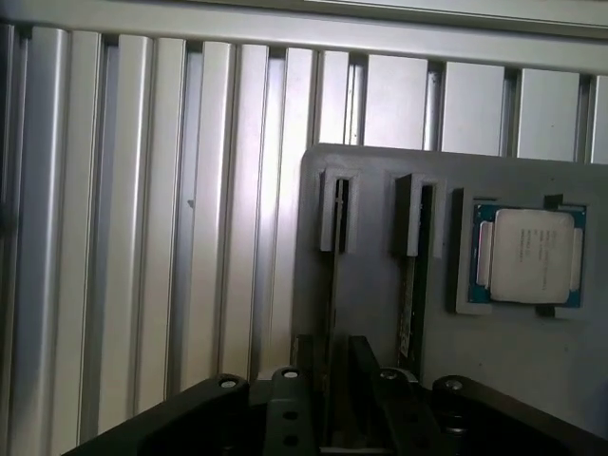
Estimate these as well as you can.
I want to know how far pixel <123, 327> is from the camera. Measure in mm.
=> 180 mm
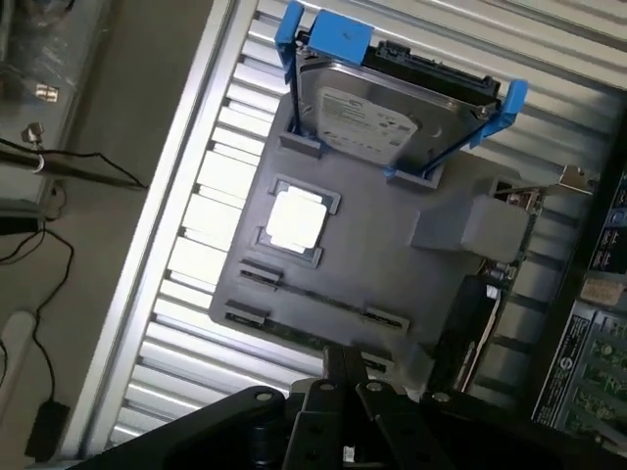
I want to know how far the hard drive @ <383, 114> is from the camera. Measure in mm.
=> 216 mm
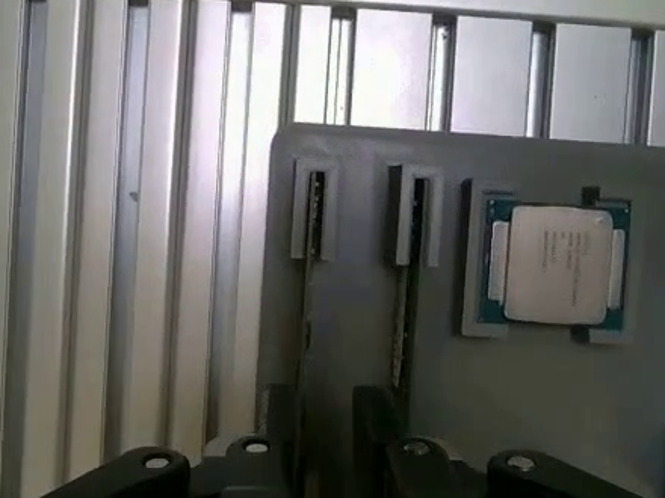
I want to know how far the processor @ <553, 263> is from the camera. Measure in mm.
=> 222 mm
